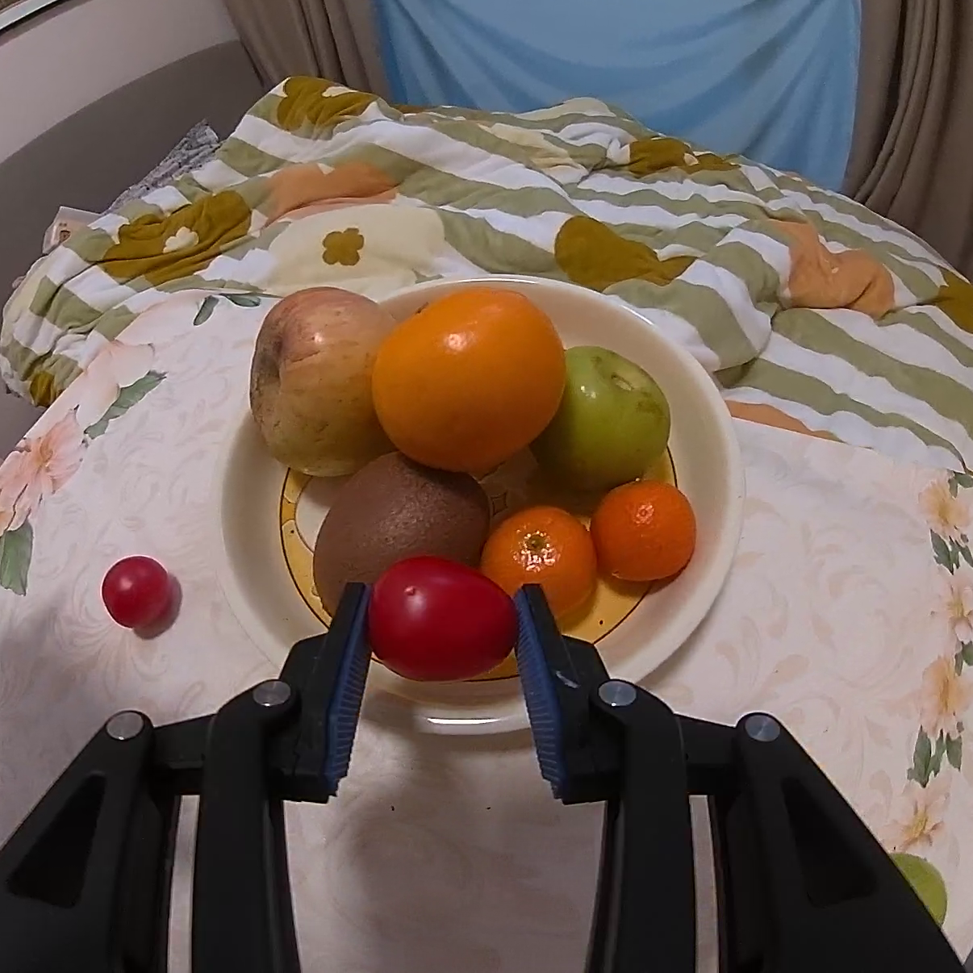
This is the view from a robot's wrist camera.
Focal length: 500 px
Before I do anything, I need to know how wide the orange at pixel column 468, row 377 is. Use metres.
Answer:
0.057
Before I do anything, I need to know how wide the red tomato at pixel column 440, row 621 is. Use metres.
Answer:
0.033
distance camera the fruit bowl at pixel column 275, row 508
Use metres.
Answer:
0.198
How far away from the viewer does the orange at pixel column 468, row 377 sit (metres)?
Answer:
0.125
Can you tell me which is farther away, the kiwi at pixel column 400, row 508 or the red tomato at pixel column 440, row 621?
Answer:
kiwi
